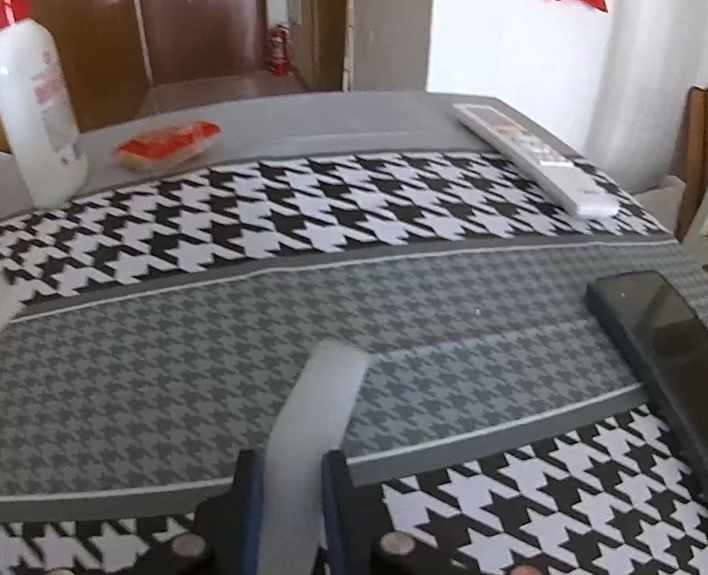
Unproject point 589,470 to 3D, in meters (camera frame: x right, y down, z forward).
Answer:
(0.095, 0.066, 0.139)

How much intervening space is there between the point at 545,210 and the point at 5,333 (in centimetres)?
34.4

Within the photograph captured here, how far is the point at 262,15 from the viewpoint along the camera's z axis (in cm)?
300.9

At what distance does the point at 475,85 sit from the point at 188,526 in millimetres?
1395

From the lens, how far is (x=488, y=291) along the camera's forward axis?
0.688ft

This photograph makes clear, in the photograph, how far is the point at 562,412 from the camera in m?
0.159

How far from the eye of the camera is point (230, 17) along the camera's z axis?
2.938 metres

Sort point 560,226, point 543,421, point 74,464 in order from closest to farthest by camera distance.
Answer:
1. point 74,464
2. point 543,421
3. point 560,226

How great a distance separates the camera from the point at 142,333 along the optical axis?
175 millimetres

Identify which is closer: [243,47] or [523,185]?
[523,185]

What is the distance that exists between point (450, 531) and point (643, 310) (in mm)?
159

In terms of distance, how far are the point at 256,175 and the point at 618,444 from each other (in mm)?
264

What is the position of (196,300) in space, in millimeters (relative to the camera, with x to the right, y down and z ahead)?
(-74, 5, 193)

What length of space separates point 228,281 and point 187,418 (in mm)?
77

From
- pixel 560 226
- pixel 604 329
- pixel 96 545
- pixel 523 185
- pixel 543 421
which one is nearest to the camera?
pixel 96 545

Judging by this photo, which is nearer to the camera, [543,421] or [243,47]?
[543,421]

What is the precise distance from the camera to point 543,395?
0.539 ft

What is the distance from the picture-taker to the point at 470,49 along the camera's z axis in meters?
1.136

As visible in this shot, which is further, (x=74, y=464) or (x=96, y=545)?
(x=74, y=464)

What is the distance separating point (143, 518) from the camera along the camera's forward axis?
114 mm

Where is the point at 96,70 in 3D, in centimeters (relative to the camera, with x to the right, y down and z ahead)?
(-126.4, -120.4, 174.1)

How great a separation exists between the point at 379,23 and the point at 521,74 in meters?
0.560

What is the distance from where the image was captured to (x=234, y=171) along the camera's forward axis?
289mm
